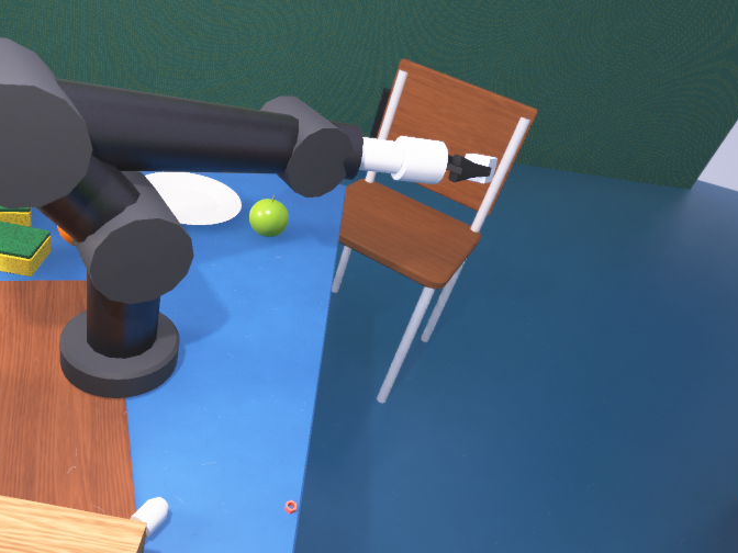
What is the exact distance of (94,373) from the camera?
0.510m

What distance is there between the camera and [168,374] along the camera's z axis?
0.565 m

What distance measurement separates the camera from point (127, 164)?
44.5 cm

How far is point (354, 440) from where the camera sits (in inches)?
58.22

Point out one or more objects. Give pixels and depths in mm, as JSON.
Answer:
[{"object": "plate", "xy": [196, 198], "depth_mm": 907}]

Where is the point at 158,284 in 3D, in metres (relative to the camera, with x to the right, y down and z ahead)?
(-0.194, 0.008, 0.486)

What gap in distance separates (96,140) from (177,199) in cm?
49.4

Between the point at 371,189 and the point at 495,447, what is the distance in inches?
34.31

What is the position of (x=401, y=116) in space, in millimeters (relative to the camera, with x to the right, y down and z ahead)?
(98, -488, 1666)

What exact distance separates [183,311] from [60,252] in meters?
0.192

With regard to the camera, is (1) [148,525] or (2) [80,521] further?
(1) [148,525]

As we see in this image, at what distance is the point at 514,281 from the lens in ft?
8.240

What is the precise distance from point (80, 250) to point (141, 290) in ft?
0.200

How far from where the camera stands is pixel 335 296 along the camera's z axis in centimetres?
200.6

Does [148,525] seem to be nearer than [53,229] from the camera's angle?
Yes

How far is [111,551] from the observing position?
36.7 centimetres

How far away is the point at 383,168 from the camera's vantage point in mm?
698
